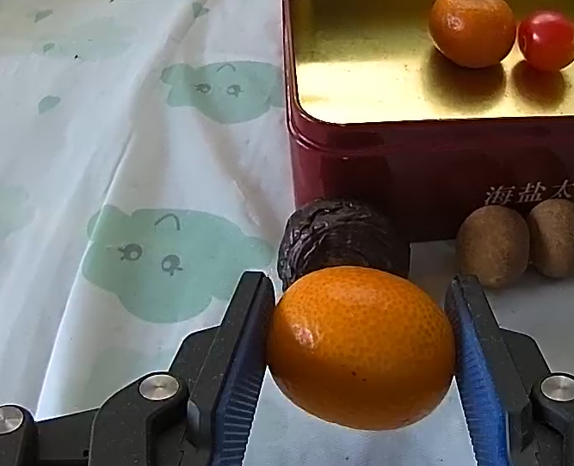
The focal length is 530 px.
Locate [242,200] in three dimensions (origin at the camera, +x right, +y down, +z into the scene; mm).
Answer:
(-16, -11, 189)

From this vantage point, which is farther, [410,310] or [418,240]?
[418,240]

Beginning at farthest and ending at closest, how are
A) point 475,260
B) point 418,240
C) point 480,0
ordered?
point 480,0, point 418,240, point 475,260

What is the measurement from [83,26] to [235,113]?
5.17 inches

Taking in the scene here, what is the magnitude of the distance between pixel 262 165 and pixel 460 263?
8.4 centimetres

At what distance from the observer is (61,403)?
14.5 centimetres

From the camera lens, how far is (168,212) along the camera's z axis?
18.8cm

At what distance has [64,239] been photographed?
182 millimetres

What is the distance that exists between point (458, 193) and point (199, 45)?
6.27 inches

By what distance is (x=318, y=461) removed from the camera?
13.3cm

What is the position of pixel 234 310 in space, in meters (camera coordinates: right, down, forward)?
(-0.011, 0.016, 0.108)

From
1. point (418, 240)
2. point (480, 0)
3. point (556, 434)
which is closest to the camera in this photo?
point (556, 434)

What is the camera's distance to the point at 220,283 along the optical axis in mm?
169

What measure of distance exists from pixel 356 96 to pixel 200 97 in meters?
0.069

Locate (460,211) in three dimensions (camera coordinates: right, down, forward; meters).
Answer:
(0.055, -0.006, 0.163)

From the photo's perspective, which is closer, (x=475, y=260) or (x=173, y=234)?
(x=475, y=260)

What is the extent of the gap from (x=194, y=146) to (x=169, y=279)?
6.2cm

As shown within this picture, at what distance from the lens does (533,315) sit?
0.499ft

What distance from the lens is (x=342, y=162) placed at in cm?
14.6

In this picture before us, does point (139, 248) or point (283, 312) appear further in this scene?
point (139, 248)

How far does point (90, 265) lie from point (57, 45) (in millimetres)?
157

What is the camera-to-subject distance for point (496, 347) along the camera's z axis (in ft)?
0.296

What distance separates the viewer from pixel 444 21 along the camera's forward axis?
0.704 ft
